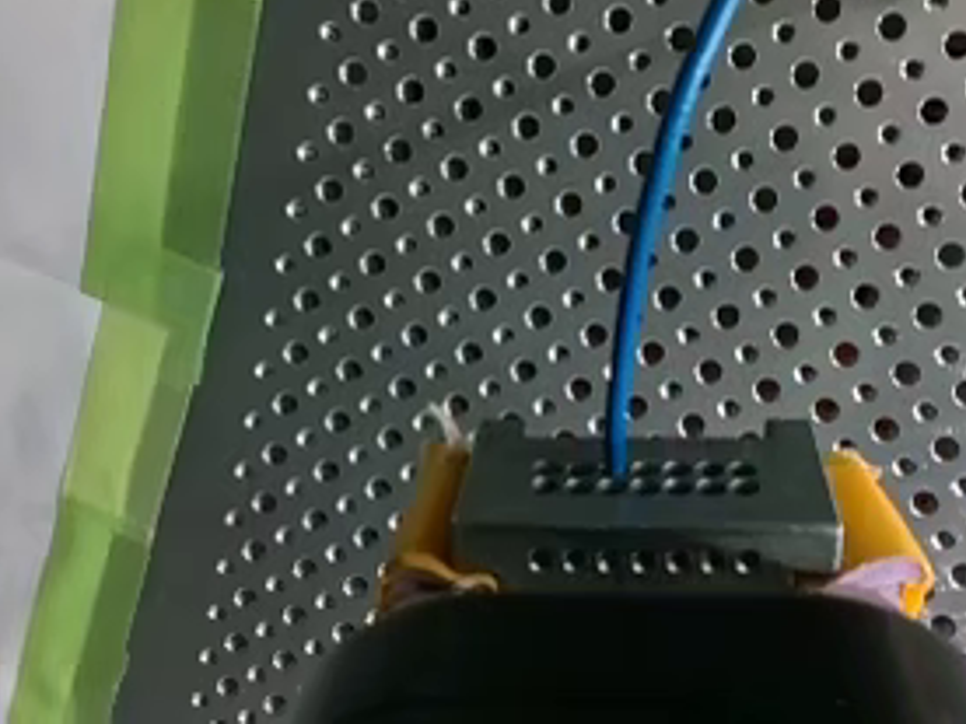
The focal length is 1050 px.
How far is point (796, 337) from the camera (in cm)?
34.6
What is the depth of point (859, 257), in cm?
33.3
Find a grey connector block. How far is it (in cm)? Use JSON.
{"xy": [715, 522], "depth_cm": 11.0}
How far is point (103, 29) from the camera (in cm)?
35.6
